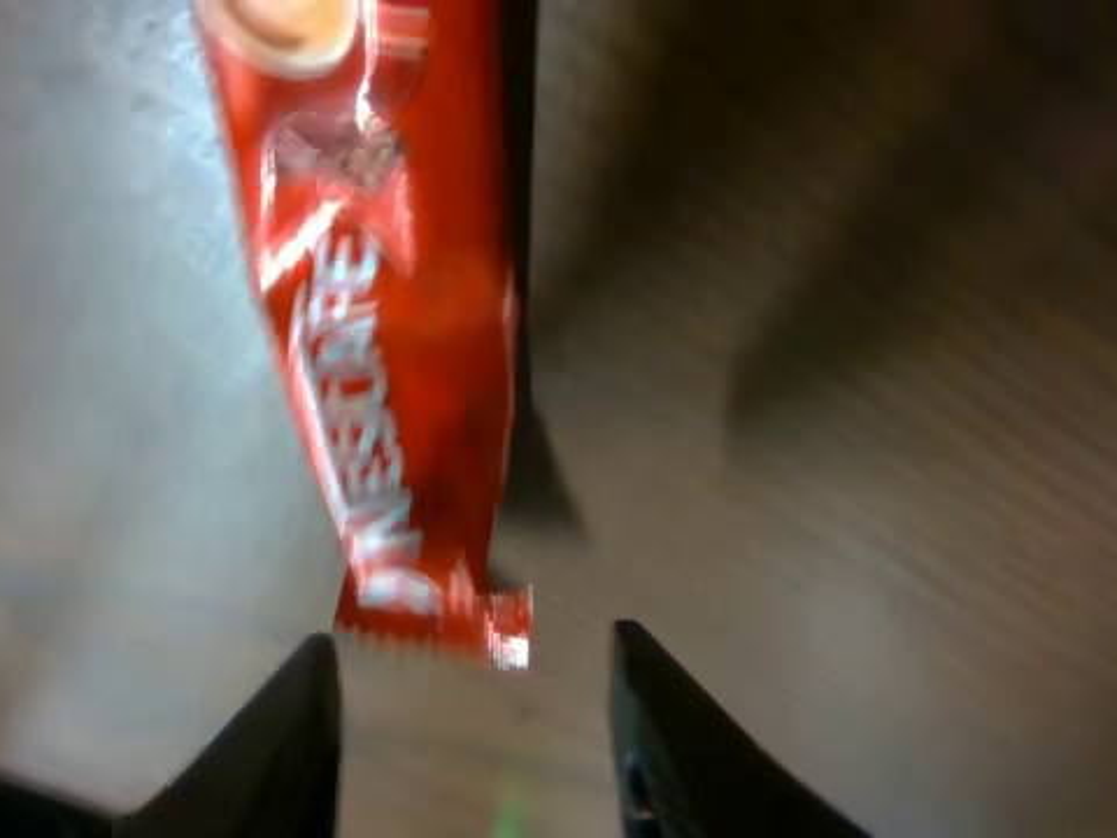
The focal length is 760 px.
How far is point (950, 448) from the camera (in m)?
0.104
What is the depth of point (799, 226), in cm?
8.5
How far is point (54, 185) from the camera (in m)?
0.096
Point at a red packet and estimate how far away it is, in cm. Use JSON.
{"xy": [359, 84], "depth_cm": 6.8}
